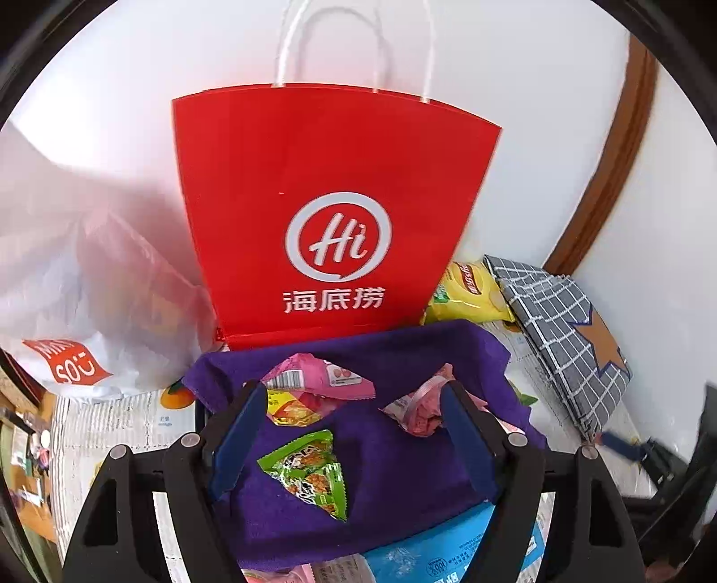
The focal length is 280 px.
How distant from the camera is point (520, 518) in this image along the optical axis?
42mm

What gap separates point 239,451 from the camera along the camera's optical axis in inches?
3.09

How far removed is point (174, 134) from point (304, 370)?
0.201 metres

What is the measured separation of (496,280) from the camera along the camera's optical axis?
1.364 ft

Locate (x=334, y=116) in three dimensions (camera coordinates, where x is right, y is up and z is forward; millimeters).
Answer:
(-12, 118, 136)

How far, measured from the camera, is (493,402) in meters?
0.281

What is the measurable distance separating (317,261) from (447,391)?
153mm

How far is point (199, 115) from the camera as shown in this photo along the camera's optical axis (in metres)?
0.109

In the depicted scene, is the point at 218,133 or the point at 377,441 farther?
the point at 377,441

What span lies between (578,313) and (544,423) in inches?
11.21

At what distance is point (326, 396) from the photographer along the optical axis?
0.221 meters

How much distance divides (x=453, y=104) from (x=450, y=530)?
414 millimetres

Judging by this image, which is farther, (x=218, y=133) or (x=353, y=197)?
(x=353, y=197)

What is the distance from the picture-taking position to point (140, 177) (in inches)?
7.47

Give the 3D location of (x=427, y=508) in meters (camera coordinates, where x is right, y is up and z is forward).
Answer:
(0.070, -0.186, 0.207)

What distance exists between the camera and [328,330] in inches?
11.39

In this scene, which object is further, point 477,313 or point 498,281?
point 498,281

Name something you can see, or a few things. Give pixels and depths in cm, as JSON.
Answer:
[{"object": "purple cloth", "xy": [403, 485], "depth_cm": 22.4}, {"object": "green snack packet", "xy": [309, 470], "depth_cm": 18.4}]
